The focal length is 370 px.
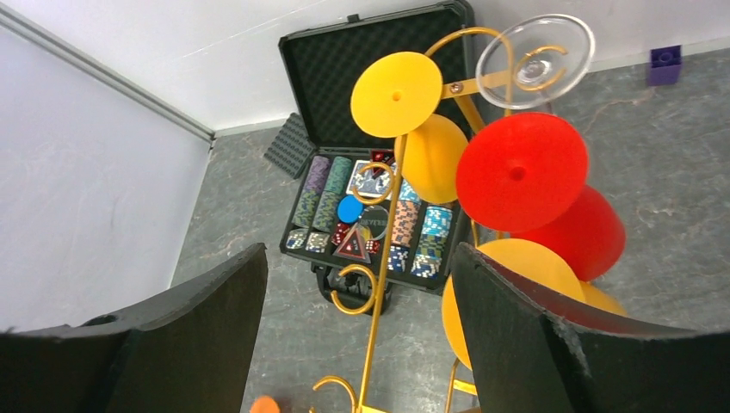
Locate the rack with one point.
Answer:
(383, 258)

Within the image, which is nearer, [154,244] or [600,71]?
[600,71]

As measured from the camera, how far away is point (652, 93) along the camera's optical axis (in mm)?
511

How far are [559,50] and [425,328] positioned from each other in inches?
17.12

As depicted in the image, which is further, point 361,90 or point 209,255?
point 209,255

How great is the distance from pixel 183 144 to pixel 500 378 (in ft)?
3.624

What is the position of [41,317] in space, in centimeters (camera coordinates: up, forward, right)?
(-23.0, 76.9, -67.0)

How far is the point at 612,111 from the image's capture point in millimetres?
530

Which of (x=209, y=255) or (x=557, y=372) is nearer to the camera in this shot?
(x=557, y=372)

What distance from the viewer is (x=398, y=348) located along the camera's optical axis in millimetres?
572

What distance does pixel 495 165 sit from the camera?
0.741 ft

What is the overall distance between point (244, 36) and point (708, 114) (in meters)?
0.719

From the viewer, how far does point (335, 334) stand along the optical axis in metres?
0.636

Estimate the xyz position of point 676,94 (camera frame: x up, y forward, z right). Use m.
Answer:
(0.153, 0.497, 0.422)

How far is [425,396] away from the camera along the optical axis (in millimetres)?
528

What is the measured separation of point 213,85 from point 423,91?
717 mm

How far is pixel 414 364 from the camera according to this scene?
0.551m

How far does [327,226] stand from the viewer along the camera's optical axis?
2.124 ft
